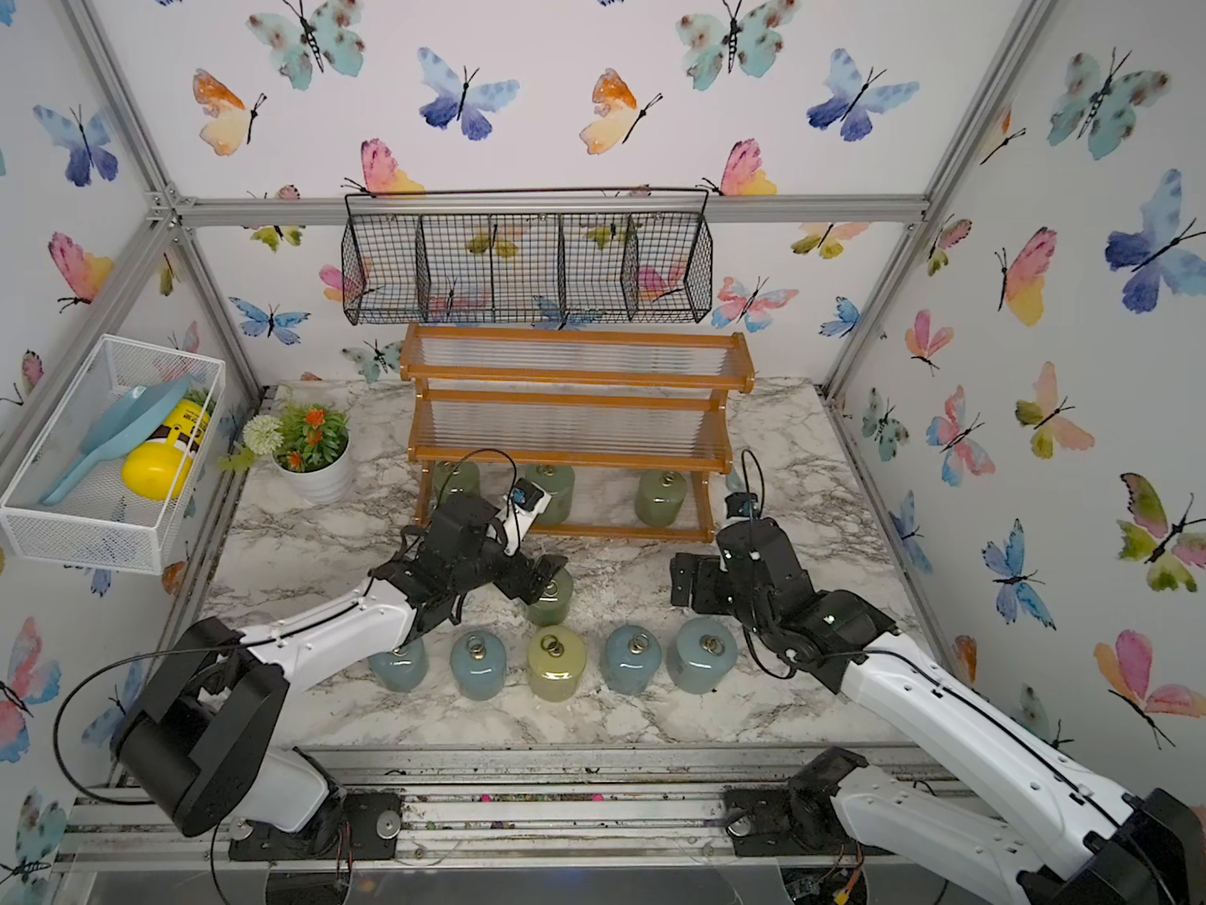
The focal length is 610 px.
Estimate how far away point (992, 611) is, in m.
0.852
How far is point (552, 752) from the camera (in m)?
0.827
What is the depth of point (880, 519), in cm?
109.7
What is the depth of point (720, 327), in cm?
116.4
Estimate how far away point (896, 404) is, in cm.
109.3
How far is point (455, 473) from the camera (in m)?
0.978
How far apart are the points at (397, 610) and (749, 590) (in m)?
0.353
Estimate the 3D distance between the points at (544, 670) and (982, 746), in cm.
47.5
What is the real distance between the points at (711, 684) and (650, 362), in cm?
62.6
